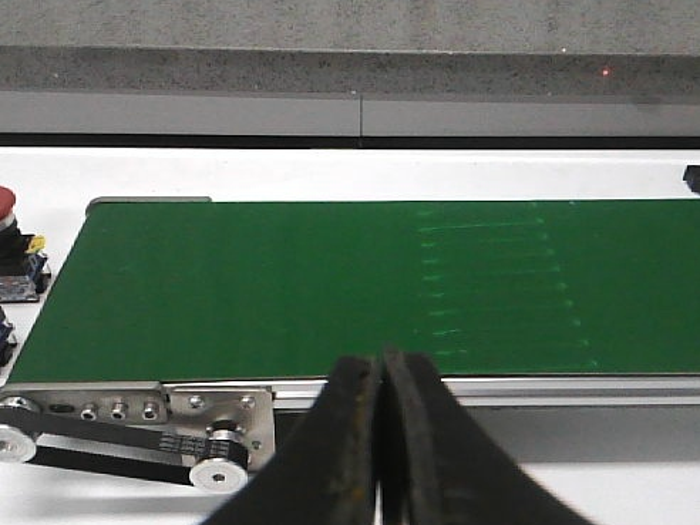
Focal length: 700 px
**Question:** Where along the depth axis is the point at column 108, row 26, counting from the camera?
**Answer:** 60.8 centimeters or so.

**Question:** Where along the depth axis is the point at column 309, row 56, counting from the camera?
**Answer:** 58.2 centimeters or so.

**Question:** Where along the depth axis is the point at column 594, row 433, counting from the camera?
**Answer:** 40.2 centimeters or so.

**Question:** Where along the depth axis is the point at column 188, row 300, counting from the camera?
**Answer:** 38.9 centimeters or so.

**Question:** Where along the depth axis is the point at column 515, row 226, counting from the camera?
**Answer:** 43.6 centimeters or so.

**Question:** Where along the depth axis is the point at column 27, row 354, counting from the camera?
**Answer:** 36.0 centimeters or so.

